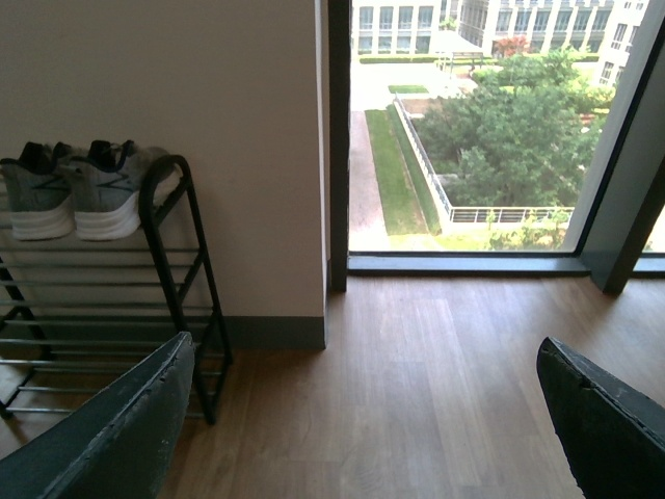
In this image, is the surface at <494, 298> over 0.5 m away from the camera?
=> Yes.
